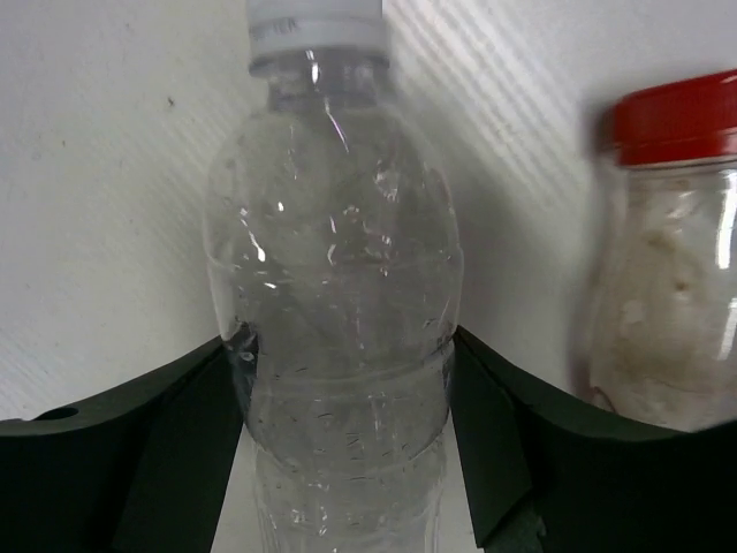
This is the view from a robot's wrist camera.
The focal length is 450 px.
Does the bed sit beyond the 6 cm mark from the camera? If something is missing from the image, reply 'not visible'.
not visible

Give a pixel on a small red-capped bottle, and its distance along the optical axis in centimetres. If something is missing from the image, reply 'not visible'.
(668, 310), 11.1 cm

